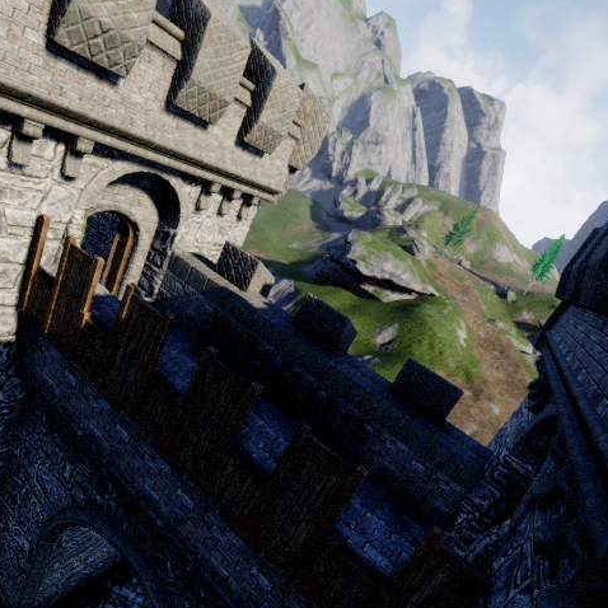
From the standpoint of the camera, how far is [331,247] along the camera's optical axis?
5785cm

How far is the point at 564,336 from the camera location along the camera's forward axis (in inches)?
312

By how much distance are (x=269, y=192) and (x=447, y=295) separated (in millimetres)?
46656

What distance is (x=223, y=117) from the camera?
1040 centimetres

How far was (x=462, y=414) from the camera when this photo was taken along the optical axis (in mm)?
34816

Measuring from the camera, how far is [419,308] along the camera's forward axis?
155ft

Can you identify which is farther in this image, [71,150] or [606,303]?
[71,150]

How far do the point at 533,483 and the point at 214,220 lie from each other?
10.7m

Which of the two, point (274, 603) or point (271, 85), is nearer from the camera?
point (274, 603)

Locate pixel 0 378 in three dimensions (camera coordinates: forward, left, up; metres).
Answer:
(9.39, 7.39, -1.81)

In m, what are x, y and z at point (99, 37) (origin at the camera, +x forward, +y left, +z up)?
(6.87, 3.39, 4.38)

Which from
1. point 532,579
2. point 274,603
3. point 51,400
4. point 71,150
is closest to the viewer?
point 532,579

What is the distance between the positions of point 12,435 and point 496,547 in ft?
38.6

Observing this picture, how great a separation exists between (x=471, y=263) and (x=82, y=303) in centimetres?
8328

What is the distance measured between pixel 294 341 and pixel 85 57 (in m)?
6.85

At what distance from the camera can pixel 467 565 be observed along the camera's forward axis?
4.63 m

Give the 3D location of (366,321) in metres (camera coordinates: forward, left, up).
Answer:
(46.36, -7.01, -2.05)

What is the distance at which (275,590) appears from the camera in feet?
20.2

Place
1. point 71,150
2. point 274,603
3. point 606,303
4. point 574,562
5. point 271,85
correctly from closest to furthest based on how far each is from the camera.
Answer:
1. point 574,562
2. point 606,303
3. point 274,603
4. point 71,150
5. point 271,85

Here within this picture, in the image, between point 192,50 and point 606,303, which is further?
point 192,50

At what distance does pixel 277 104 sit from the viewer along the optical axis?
11.0 m

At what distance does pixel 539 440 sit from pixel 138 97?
401 inches

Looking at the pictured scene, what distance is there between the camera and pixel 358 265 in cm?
5060
